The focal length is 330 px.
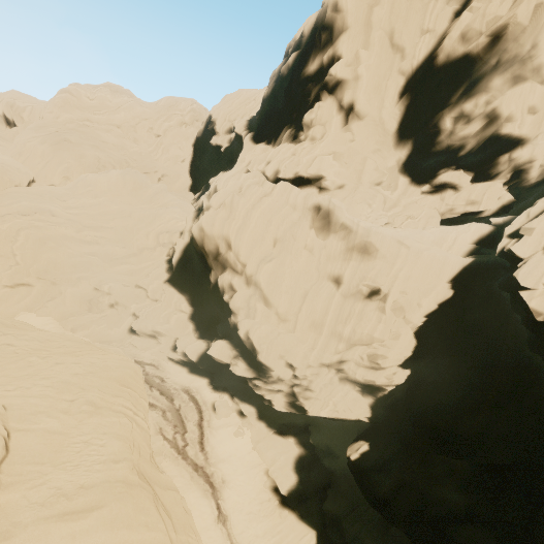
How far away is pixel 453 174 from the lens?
29243mm

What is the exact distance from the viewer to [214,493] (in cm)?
2110

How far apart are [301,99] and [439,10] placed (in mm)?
10660

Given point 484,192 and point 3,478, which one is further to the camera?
point 484,192

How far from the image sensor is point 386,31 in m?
22.9

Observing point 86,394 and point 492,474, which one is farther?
point 492,474

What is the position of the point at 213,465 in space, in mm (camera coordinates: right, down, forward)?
(-4093, 13493, 22690)

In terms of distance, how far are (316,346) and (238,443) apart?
32.5ft

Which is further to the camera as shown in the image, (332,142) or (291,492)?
(332,142)

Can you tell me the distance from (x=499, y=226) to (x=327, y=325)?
14.8 meters

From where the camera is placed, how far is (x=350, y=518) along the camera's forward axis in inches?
796

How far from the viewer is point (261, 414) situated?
26.5m

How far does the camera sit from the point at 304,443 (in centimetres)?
2554

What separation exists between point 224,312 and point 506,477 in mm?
19890

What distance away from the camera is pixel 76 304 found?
3064cm

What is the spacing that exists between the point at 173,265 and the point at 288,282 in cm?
1356

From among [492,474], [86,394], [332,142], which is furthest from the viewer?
[332,142]

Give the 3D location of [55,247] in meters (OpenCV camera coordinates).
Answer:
(-19.65, -2.20, 30.50)

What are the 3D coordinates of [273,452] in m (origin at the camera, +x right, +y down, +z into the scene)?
(0.09, 13.56, 24.30)

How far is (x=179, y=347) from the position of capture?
92.0ft

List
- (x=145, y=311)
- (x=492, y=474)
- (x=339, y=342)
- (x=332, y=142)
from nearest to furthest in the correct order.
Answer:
(x=492, y=474) < (x=339, y=342) < (x=332, y=142) < (x=145, y=311)

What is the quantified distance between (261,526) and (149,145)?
49.9 m

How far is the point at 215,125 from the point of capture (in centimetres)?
4457
